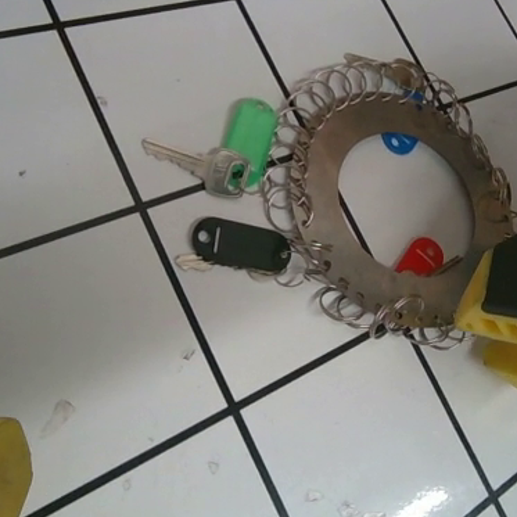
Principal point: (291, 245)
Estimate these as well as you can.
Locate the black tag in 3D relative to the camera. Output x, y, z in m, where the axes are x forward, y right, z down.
(0.255, -0.033, -0.002)
